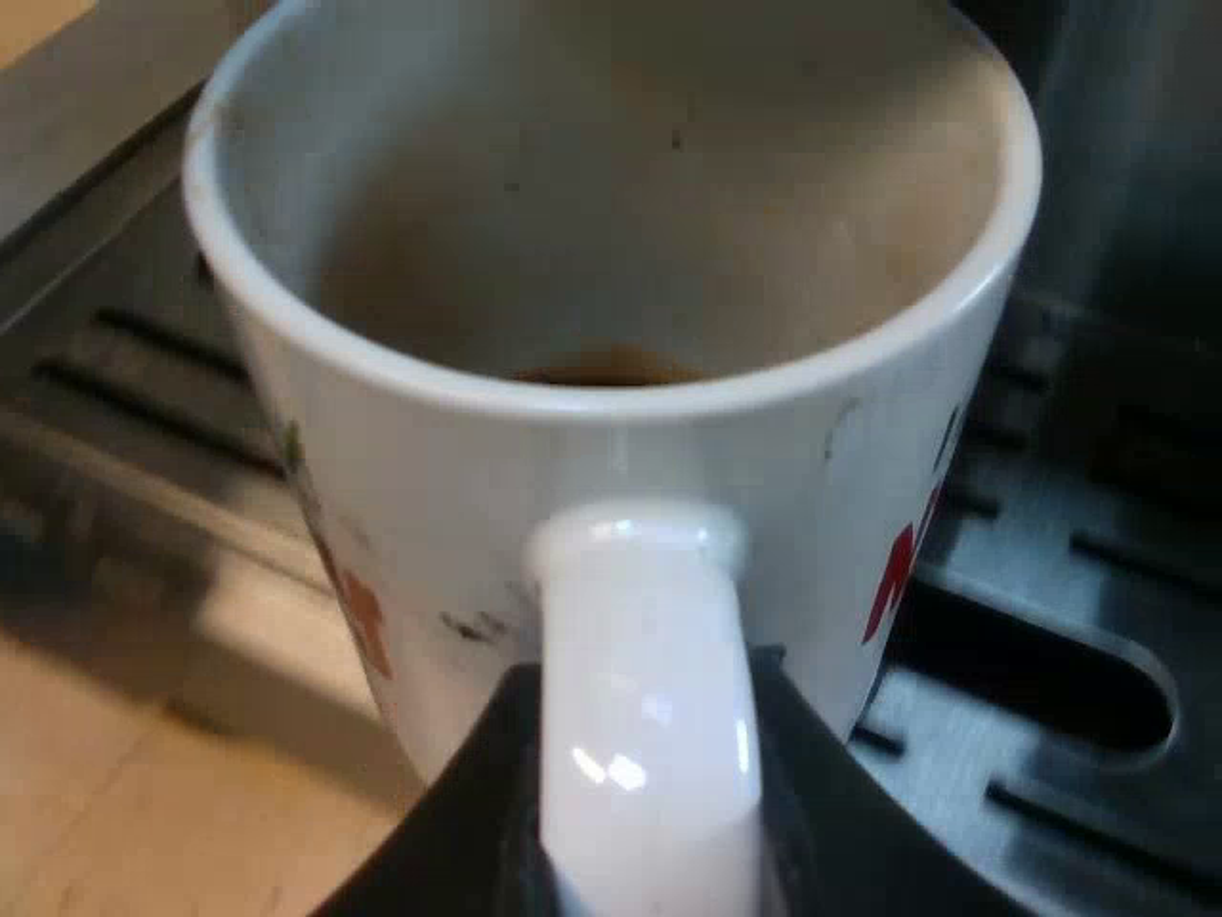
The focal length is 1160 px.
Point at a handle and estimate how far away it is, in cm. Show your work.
Pixel: (652, 746)
Opposite edges: (543, 714), (753, 705)
Size in pixels = sqrt((753 - 543)**2 + (714 - 705)**2) = 210 px
Actual size ~ 1.6 cm
Depth = focal length * actual size / size in pixels = 1160 * 1.6 / 210 = 8.8 cm
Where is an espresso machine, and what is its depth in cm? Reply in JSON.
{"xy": [1028, 768], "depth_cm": 17.3}
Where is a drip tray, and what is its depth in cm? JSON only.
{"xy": [1041, 721], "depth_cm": 18.1}
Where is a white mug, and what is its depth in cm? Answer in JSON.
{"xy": [451, 195], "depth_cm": 16.4}
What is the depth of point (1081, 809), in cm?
16.9
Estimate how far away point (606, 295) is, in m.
0.185
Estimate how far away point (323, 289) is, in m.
0.148
